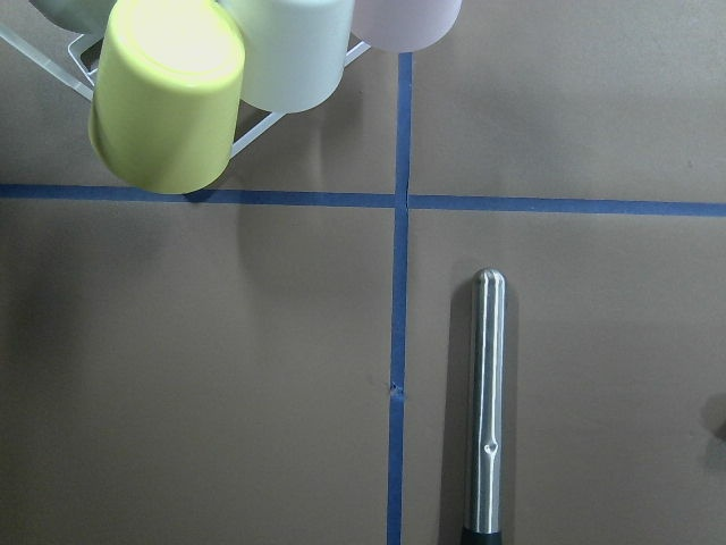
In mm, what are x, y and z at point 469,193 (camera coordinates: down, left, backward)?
(-58, -75, -375)

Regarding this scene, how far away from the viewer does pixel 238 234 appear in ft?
1.22

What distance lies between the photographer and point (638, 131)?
377 millimetres

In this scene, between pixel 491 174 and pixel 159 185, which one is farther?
pixel 491 174

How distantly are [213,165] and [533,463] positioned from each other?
0.943ft

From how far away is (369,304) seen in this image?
0.37 m

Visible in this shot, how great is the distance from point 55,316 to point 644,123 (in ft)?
1.44

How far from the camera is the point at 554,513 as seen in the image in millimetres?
365

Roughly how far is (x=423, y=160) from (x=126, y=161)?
0.649 ft

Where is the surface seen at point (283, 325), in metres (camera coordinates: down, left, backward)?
(0.035, 0.056, -0.370)

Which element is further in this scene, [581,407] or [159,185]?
[581,407]

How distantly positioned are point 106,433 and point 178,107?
247mm

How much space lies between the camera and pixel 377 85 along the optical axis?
0.38m

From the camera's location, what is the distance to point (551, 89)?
37.8 cm

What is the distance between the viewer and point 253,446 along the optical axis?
366 millimetres

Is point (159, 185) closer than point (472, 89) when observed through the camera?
Yes

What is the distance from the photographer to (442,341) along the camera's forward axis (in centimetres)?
37.0

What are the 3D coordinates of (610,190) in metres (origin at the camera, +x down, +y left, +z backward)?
(-0.061, -0.176, -0.375)

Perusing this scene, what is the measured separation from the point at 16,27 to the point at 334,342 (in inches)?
12.73

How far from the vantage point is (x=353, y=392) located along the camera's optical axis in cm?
36.8

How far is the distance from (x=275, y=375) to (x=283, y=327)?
0.110 ft
